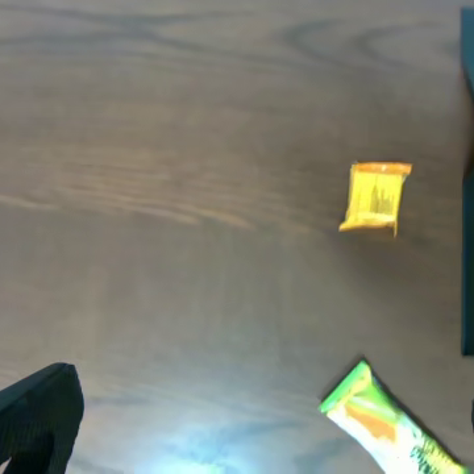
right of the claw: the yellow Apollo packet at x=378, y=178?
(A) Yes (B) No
A
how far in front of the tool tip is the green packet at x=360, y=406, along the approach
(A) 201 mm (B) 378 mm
A
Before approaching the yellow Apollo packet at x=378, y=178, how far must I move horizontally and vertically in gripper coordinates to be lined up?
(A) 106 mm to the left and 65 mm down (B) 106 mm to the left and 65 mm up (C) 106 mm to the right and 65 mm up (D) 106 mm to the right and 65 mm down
D
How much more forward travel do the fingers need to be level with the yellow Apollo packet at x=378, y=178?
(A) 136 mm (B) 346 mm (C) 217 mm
B
